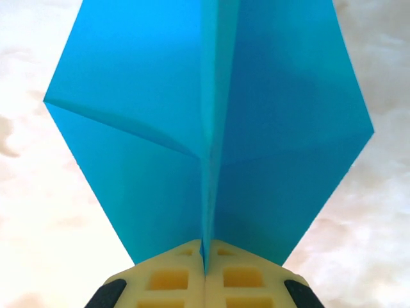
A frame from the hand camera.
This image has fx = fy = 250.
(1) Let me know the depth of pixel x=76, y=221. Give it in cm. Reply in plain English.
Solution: Maybe 15.7cm.
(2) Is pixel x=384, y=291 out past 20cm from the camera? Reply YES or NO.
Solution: NO
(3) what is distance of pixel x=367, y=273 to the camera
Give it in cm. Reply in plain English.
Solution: Estimated at 14.6cm.
